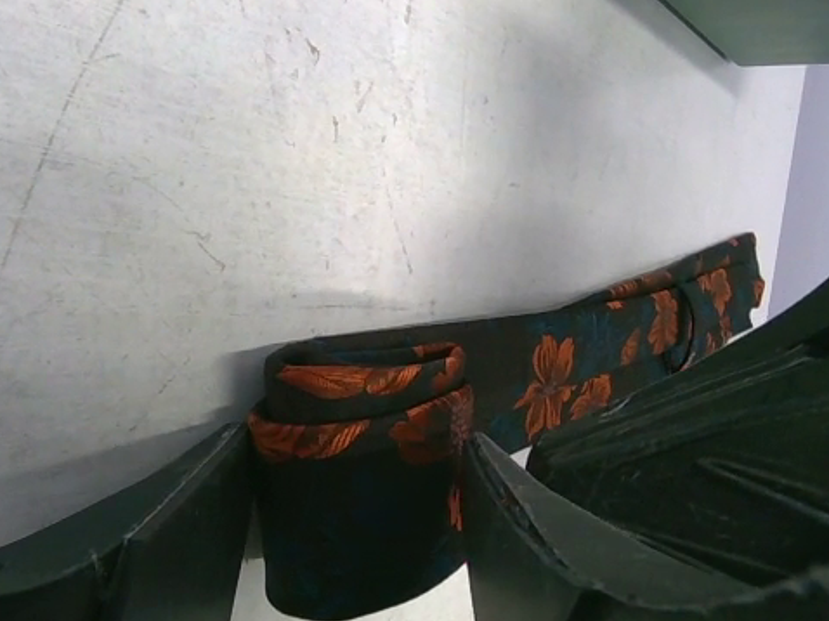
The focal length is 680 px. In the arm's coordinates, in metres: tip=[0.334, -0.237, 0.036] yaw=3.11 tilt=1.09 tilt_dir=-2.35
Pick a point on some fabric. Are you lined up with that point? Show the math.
Fabric: pixel (363, 422)
Where the gripper would land if it went straight down: (353, 443)
Offset right in the picture: about -0.009 m
Offset up in the picture: about 0.008 m
Picture right, in the arm's axes = (cos(yaw), sin(yaw)) = (cos(3.11), sin(3.11)) = (-1.000, 0.032)
Picture up, in the arm's axes = (-sin(yaw), cos(yaw)) = (-0.032, -1.000)
Move = offset right * picture right + offset up * picture up = -0.009 * (-1.000, 0.032) + 0.008 * (-0.032, -1.000) = (0.009, -0.008) m
New position = tip + move = (0.334, -0.237) + (0.009, -0.008) = (0.343, -0.245) m
Length of the move = sqrt(0.009^2 + (-0.008)^2) = 0.012 m
Lined up (within 0.02 m)? 0.012 < 0.02, so yes
